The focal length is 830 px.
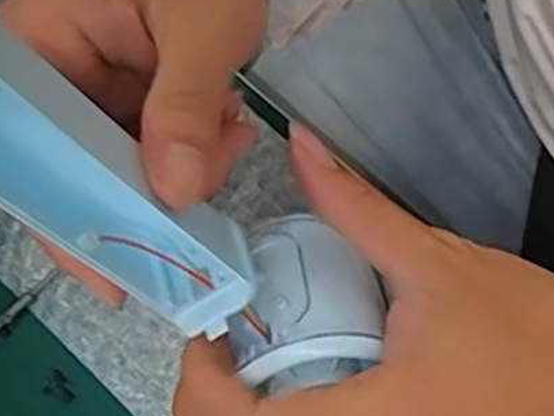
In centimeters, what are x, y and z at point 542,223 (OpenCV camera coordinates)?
(14.8, 0.9, 44.9)

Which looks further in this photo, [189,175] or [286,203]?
[286,203]

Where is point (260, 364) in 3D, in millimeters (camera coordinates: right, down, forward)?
(-4, 45, 237)

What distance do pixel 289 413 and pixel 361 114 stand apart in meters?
0.30

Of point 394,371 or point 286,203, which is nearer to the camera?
point 394,371

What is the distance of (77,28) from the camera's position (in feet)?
0.77

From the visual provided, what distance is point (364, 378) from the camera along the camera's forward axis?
22.8 cm

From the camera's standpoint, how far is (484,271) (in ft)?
0.80

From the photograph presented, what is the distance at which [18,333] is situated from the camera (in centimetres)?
36.1

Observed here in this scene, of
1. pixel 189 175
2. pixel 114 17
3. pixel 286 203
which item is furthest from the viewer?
pixel 286 203

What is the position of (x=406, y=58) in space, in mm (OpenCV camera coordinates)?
(80, -92, 507)

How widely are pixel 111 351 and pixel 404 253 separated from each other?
6.08 inches

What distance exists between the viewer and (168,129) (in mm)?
219

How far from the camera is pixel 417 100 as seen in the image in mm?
494

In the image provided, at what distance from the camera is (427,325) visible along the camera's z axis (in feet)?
0.76

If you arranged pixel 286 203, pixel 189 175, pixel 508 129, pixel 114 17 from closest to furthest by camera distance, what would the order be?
1. pixel 189 175
2. pixel 114 17
3. pixel 286 203
4. pixel 508 129

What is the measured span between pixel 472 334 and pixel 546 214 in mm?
242

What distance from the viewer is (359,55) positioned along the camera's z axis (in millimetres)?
521

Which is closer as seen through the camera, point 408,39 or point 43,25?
point 43,25

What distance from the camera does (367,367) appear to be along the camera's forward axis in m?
0.24

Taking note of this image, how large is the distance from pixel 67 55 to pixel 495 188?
0.31m

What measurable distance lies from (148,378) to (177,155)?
15.3 centimetres

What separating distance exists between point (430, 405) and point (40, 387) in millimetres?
195
